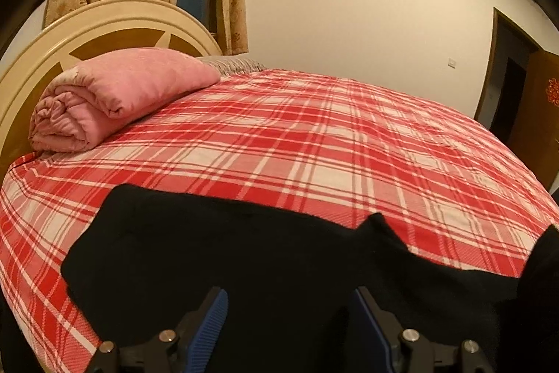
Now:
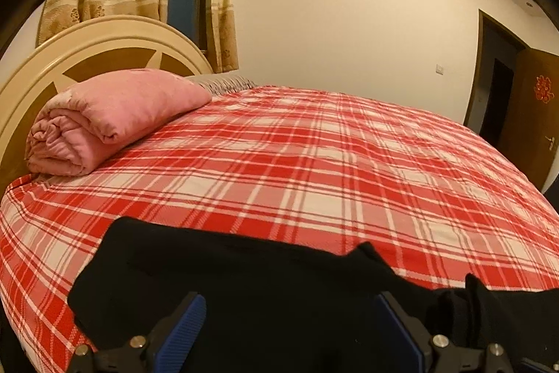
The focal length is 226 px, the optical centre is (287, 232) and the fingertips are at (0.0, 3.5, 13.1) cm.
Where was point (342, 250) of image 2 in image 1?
[352, 222]
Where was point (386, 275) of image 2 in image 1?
[397, 252]
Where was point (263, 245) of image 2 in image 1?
[269, 212]
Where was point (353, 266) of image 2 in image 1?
[363, 240]
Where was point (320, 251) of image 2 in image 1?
[329, 222]
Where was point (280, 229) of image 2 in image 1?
[287, 199]
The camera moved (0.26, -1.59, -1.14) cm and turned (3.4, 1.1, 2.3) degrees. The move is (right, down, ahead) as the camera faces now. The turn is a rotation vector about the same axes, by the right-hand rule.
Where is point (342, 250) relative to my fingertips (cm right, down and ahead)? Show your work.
Match in image 1: (352, 222)
Lens distortion: small
With the camera's turn undone = (352, 222) rotated by (-3.4, -1.1, -2.3) degrees = (347, 233)
Parallax in y = 233 - 250 = -17 px
Pixels from centre = 233 - 232 = 1 px
Depth = (focal length * move down - pixels from centre * move ahead) / parallax = (226 * (-1.59) - 1 * (-1.14)) / (-17) = (-359.34 - (-1.14)) / (-17) = -358.2 / (-17) = 21.1 cm
Right of the camera = (x - centre x) * depth / focal length = (342 - 287) * 21.1 / 226 = 5.1 cm
Down from the camera = (y - centre y) * depth / focal length = (250 - 232) * 21.1 / 226 = 1.7 cm
Offset = (right, down, depth) - fingertips = (5.1, 1.7, 21.1) - (0.0, 3.5, 13.1) = (5.1, -1.8, 8.0) cm
Is that point where the fingertips would close? no
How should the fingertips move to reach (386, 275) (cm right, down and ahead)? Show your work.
Match in image 1: (397, 252)
Lens distortion: too large to triangulate
Depth ≈ 16.3 cm
Right of the camera ≈ 7.8 cm
Down from the camera ≈ 3.4 cm
Offset = (right, down, depth) - fingertips = (7.8, 3.4, 16.3) - (0.0, 3.5, 13.1) = (7.8, -0.1, 3.2) cm
Is that point where the fingertips would close? no
